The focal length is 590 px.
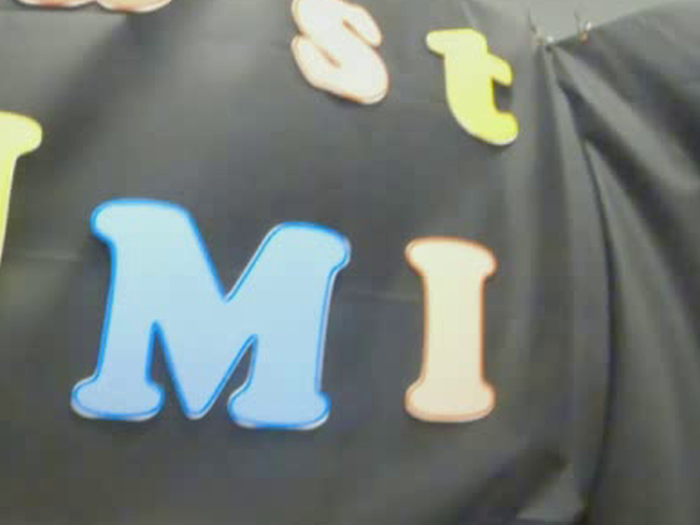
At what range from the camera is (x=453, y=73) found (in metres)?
1.35

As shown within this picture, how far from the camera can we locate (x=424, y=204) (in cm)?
114.8

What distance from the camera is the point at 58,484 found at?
68.2 centimetres

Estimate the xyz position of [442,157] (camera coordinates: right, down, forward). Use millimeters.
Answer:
(215, -247, 1219)

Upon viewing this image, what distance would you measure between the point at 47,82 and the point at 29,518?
0.78m

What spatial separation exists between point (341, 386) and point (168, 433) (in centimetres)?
30.7

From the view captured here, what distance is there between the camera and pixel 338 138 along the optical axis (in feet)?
3.52

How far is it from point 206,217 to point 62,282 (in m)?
0.26

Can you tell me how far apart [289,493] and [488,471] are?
0.46m

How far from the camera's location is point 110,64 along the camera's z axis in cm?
86.6

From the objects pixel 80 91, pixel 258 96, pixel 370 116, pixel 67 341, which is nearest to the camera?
pixel 67 341

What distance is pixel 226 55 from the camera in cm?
99.3

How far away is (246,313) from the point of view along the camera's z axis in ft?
2.88

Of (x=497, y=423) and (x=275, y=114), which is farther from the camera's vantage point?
(x=497, y=423)

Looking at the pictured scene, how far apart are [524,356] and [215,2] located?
997mm

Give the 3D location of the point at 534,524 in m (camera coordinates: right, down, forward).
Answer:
(0.491, 0.598, 1.164)

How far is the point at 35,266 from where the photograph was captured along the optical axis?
720 mm

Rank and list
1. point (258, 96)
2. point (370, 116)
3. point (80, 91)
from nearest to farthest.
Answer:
point (80, 91) → point (258, 96) → point (370, 116)

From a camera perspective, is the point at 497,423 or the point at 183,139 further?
the point at 497,423

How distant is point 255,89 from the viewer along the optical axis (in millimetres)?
1003

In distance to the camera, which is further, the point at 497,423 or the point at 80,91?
the point at 497,423

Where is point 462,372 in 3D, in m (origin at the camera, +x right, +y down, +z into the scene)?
(0.231, 0.221, 1.104)

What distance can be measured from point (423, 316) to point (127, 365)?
1.829ft
